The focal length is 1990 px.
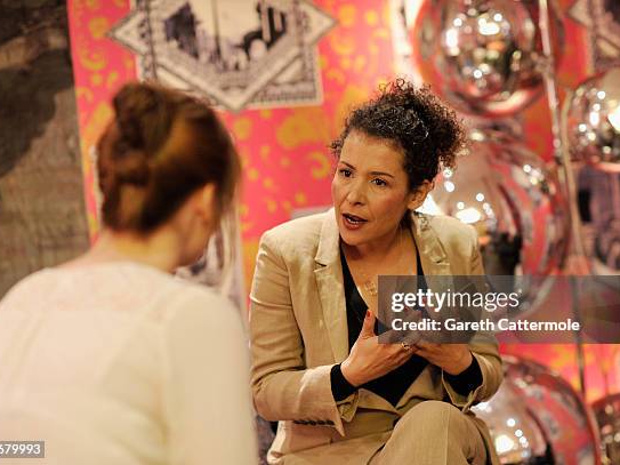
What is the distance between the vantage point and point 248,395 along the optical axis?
2.57 meters

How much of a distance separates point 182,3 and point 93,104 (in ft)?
1.58

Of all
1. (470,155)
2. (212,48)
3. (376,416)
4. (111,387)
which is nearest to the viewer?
(111,387)

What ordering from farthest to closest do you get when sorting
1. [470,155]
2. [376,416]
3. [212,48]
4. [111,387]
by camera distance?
[212,48] → [470,155] → [376,416] → [111,387]

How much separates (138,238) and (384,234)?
6.71ft

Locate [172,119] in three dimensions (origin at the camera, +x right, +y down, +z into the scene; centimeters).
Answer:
(-18, -15, 267)

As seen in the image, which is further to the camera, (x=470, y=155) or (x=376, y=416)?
(x=470, y=155)

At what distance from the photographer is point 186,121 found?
267cm

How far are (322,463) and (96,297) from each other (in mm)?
1899

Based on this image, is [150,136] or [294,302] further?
[294,302]

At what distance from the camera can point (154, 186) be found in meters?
2.64

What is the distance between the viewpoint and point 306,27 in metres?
7.25

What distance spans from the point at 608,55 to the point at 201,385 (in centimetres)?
534

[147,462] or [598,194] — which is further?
[598,194]

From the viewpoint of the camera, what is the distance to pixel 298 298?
4.49 m

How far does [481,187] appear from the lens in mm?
5839

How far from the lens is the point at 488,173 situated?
5901mm

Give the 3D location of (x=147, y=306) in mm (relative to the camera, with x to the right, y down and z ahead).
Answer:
(-202, 92, 2479)

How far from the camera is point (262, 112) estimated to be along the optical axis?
23.6ft

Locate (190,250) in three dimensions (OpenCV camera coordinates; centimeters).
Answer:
(-16, 3, 274)

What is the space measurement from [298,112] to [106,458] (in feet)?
16.0

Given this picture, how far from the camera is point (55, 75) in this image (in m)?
6.96

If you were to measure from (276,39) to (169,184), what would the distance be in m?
4.58
